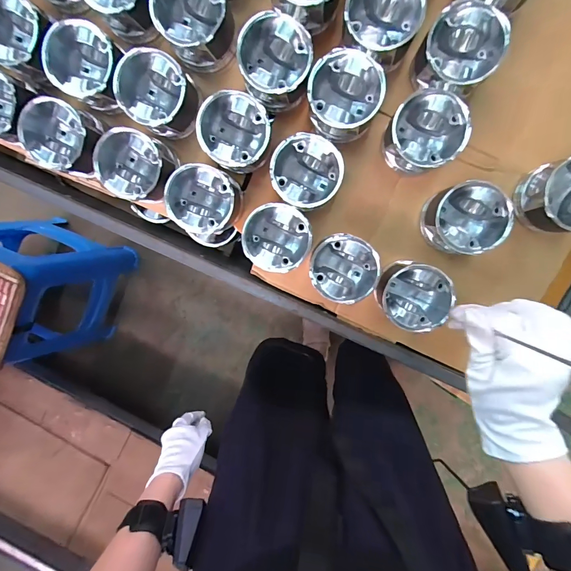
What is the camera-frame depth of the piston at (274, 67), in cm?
46.7
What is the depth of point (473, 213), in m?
0.44
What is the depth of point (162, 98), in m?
0.44
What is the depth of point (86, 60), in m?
0.44
